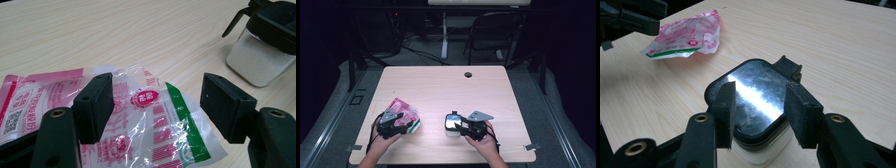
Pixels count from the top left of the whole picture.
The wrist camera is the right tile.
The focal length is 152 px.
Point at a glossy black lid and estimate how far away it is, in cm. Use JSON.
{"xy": [753, 91], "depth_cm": 13.3}
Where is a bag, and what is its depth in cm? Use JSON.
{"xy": [687, 35], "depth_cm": 32.3}
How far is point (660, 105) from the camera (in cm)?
24.2
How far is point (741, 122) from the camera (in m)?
0.115
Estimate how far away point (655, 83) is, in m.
0.276
